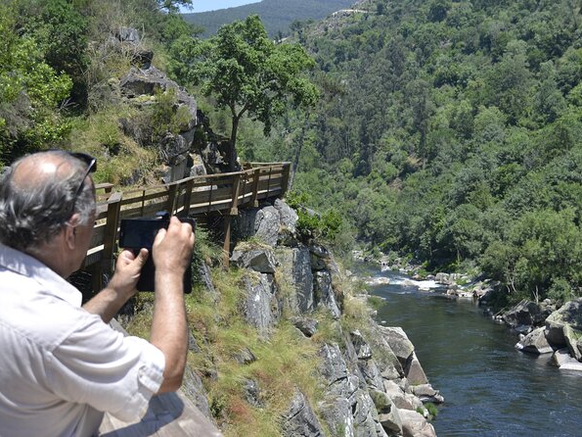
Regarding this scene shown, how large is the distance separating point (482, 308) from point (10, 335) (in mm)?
51481

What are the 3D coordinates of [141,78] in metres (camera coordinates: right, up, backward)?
(-4.41, 4.11, -19.15)

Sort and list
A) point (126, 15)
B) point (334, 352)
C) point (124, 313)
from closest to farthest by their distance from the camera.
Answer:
point (124, 313) < point (334, 352) < point (126, 15)

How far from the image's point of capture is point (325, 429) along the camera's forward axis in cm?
1313

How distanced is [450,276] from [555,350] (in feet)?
92.5

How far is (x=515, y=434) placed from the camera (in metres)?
23.8

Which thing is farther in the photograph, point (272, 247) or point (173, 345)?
point (272, 247)

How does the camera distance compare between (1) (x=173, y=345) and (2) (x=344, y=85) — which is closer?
(1) (x=173, y=345)

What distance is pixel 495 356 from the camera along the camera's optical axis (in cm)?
3470

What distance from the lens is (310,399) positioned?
13178mm

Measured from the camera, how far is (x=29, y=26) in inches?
719

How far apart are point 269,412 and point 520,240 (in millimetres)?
44510

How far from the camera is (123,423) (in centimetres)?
203

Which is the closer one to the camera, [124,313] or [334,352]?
[124,313]

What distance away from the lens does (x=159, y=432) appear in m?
1.95

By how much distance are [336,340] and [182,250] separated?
49.3 ft

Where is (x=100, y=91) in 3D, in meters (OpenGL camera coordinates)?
(-5.38, 3.57, -18.32)

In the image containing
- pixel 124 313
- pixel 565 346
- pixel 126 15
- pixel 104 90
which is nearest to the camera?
pixel 124 313

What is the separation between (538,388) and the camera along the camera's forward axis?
2922cm

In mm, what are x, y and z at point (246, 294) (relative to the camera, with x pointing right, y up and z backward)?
(-990, -1705, -14606)

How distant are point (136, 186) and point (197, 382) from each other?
26.5 ft

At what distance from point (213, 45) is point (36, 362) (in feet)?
78.5

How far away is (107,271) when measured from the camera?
990 centimetres
